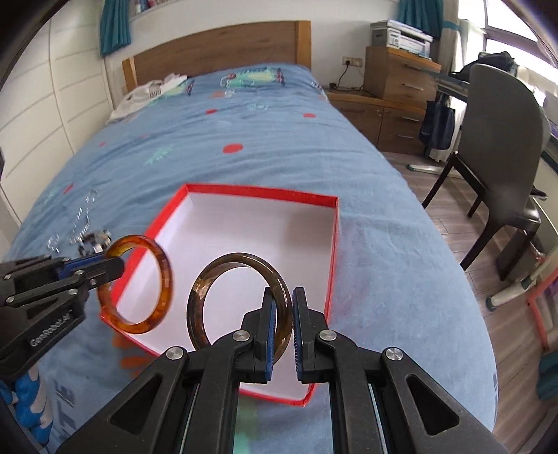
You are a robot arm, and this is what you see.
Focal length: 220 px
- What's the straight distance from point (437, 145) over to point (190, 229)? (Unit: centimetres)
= 159.0
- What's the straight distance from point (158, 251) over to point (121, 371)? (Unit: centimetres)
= 14.6
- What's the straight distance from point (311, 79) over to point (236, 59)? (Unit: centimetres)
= 63.6
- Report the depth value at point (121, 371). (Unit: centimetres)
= 14.1
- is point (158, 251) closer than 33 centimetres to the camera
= yes
